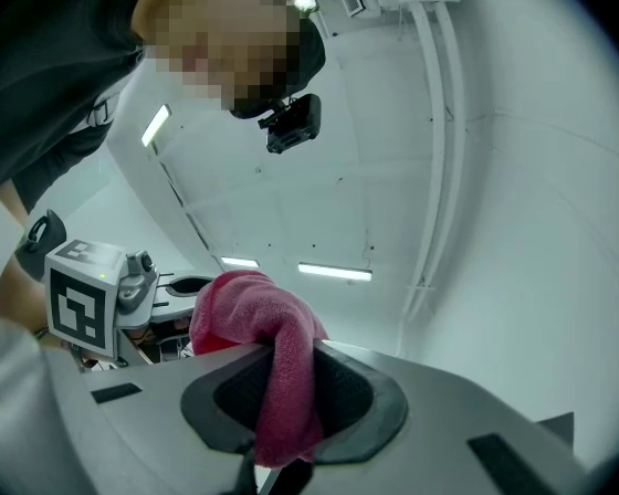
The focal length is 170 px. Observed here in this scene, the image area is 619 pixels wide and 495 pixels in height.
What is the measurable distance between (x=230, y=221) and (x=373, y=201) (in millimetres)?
2953

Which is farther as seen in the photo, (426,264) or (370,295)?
(370,295)

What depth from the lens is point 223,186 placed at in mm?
2961

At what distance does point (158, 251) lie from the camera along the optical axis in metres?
3.23

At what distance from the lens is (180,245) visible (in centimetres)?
380.3

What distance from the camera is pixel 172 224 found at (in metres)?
3.58

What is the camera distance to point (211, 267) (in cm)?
476.8

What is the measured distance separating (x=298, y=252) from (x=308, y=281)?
783 mm

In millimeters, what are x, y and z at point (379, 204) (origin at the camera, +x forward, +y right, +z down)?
(2212, 964, -589)

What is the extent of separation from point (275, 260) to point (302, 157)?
2327 mm

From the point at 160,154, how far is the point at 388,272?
5.63m

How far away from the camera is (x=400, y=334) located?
245.4 centimetres

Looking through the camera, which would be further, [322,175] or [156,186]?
[156,186]

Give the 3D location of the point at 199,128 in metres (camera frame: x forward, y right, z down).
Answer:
(2.313, -1.910, -2.187)

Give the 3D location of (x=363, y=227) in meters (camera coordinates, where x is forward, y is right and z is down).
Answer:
(2.521, 0.820, -0.317)

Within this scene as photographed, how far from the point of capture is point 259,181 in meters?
2.66

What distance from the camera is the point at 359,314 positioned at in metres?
3.34

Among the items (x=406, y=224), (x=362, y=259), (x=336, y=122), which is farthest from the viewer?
(x=362, y=259)

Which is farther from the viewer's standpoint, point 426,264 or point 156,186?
point 156,186

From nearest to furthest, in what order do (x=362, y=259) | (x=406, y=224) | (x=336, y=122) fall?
(x=336, y=122) < (x=406, y=224) < (x=362, y=259)

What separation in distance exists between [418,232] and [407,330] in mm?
1718

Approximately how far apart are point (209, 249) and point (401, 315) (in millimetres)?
5272

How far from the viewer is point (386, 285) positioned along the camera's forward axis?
2969 millimetres
